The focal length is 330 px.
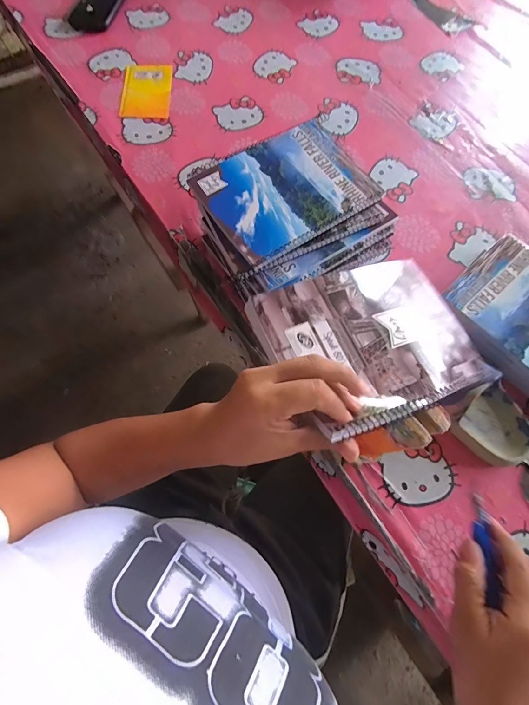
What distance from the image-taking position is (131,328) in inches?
52.93

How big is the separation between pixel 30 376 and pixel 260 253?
4.471ft

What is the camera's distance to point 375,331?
302mm

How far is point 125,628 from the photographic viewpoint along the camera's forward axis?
0.548ft

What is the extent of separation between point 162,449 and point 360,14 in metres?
0.901

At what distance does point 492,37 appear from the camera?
0.662m

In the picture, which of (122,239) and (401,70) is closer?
(401,70)

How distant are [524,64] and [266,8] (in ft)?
1.713

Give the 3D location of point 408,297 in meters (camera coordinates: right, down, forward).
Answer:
(0.146, -0.055, 0.334)

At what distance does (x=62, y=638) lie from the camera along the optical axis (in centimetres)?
15.0

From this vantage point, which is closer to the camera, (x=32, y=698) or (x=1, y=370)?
(x=32, y=698)

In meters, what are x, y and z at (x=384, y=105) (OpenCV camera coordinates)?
(0.211, -0.435, 0.581)

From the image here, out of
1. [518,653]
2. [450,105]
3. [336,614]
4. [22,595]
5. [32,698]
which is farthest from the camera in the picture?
[450,105]

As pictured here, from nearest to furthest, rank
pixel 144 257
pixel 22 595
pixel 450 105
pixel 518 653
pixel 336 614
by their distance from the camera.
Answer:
pixel 22 595
pixel 518 653
pixel 336 614
pixel 450 105
pixel 144 257

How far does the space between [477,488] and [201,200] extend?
46.1 centimetres

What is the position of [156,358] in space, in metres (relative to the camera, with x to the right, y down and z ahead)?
(-0.431, 0.025, 1.323)

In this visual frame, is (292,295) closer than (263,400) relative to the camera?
No

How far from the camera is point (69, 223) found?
1423 millimetres

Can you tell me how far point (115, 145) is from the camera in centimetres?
52.7

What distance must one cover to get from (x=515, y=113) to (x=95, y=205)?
1.640 m

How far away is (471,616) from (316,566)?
0.907 feet

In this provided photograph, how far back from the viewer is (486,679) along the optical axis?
0.782ft

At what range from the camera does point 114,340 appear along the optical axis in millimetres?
1351
